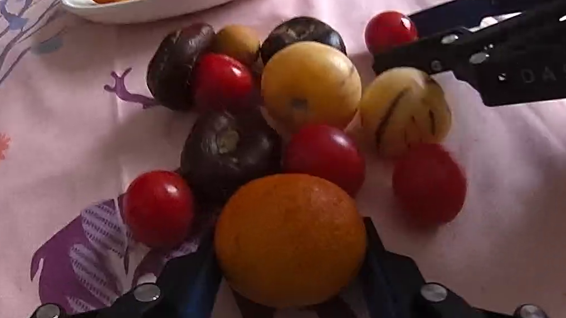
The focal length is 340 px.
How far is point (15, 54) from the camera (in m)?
0.24
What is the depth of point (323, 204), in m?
0.10
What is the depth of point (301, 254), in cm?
8.8
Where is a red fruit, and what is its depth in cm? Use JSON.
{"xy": [320, 150], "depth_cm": 12.2}
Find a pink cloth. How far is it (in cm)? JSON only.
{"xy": [16, 142], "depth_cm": 17.4}
